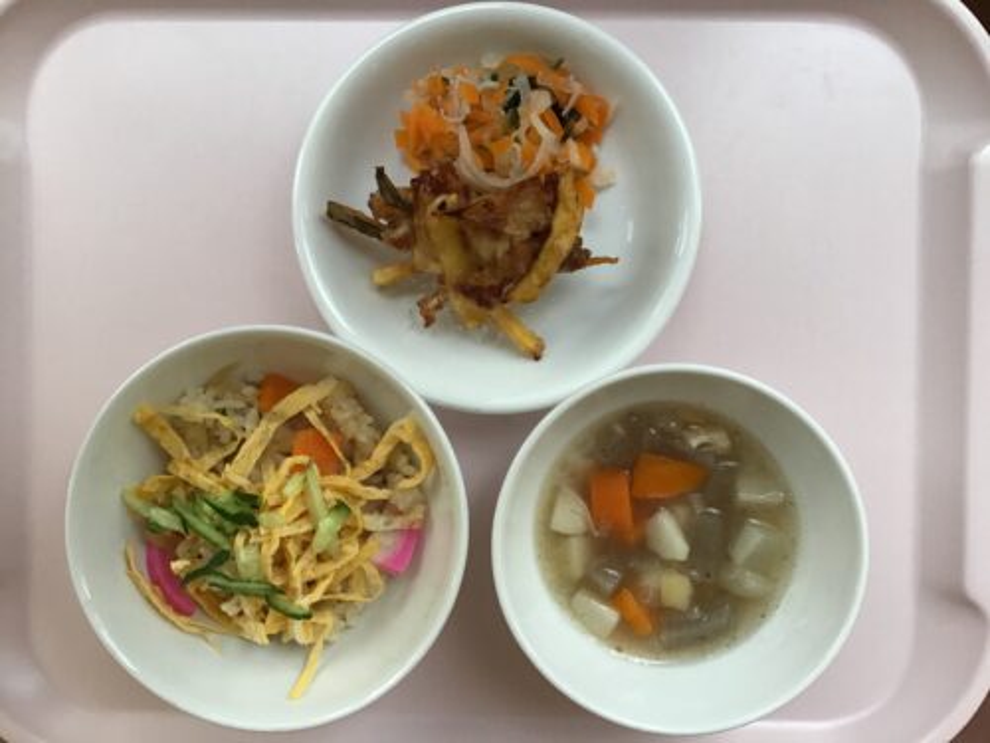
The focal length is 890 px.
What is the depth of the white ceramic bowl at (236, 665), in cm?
30.8
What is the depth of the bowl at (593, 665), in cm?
30.7
